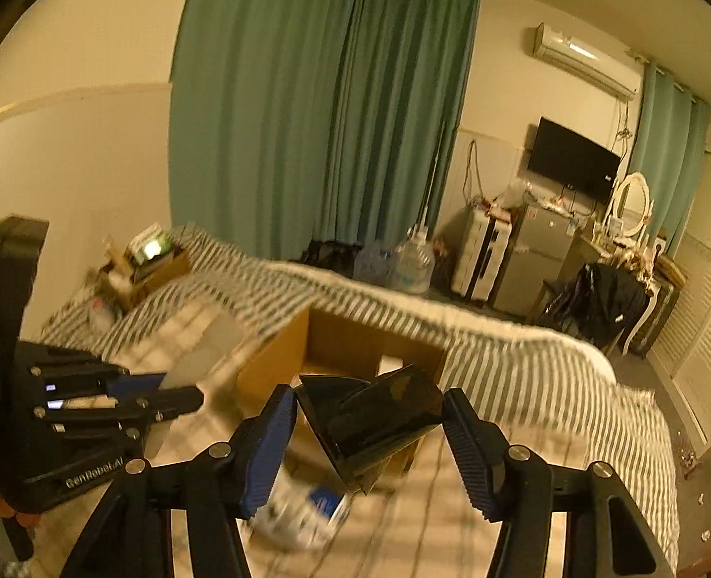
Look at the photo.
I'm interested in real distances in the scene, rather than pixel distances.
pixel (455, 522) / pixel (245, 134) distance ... 1.51 meters
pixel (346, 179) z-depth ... 2.35 meters
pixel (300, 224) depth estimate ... 2.16 meters
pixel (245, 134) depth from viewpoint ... 1.22 meters
